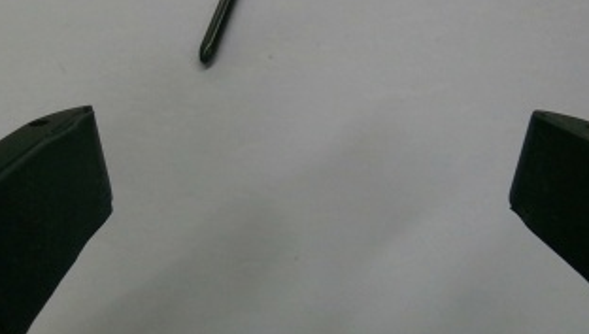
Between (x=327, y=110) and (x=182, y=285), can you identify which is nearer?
(x=182, y=285)

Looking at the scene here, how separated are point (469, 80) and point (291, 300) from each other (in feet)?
0.41

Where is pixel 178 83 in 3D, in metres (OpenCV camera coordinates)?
(-0.048, -0.035, 0.169)

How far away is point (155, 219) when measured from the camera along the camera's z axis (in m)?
0.15

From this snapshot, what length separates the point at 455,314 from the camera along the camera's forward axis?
0.14 meters

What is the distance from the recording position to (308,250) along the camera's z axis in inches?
5.82

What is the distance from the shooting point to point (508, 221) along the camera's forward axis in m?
0.16

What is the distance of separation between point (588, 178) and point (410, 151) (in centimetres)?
9.4

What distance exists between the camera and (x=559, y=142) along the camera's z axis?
0.08 m

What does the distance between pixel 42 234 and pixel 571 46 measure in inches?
9.05

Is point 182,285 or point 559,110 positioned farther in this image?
point 559,110

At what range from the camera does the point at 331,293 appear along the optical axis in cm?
14.3

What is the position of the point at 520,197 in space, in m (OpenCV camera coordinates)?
(0.050, 0.007, 0.091)

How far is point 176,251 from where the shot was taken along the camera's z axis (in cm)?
14.3

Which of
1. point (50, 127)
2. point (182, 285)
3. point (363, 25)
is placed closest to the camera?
point (50, 127)

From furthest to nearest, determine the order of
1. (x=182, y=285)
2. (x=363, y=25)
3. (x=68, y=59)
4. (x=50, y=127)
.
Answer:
(x=363, y=25) > (x=68, y=59) > (x=182, y=285) > (x=50, y=127)

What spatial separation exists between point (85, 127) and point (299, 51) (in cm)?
11.8

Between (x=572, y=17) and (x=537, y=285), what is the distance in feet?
0.46

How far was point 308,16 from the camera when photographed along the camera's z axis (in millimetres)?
190

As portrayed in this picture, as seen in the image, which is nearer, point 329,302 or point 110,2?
point 329,302

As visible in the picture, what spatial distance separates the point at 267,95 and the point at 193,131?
0.03m

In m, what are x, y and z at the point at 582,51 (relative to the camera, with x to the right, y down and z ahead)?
(0.139, -0.056, 0.198)

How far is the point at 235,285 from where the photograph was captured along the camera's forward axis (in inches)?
5.53
